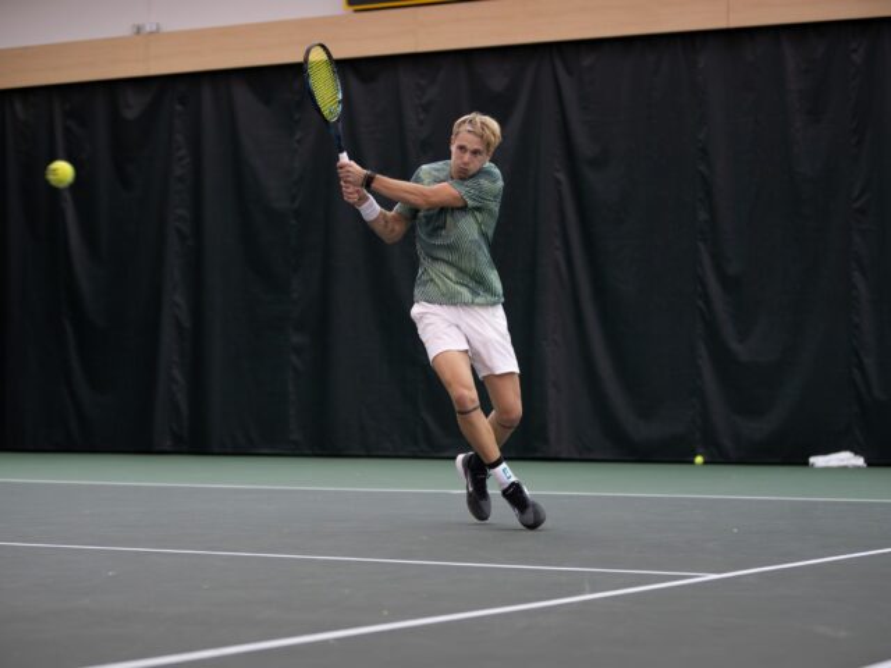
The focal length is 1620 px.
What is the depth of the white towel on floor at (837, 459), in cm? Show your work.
Endpoints: (808, 460), (865, 459)
Actual span ≈ 36.9 cm
Span in pixels = √((865 - 808)² + (460 - 459)²) = 57 px
Distance from the camera = focal length × actual span / span in pixels = 1620 × 36.9 / 57 = 1048.7 cm
